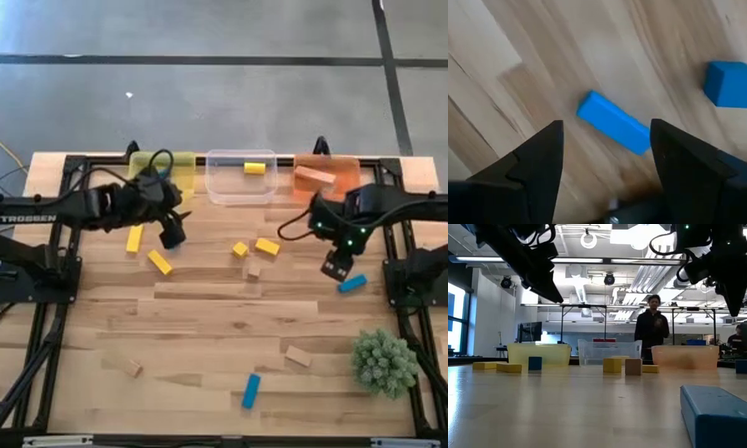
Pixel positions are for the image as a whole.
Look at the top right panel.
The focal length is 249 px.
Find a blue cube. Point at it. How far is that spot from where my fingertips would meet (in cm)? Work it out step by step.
Where the fingertips would meet: at (611, 129), depth ≈ 10.9 cm
Blue cube: at (732, 84), depth ≈ 18.9 cm
Ahead = object depth − fingertip depth = 18.9 − 10.9 = 8.0 cm
Right of the fingertips ≈ 10.1 cm
Down from the fingertips ≈ -2.0 cm
Distance = √(ahead² + right² + down²) = √(8.0² + 10.1² + (-2.0)²) = 13.0 cm
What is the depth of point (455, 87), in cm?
24.1
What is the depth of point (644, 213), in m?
0.253
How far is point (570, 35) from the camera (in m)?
0.214
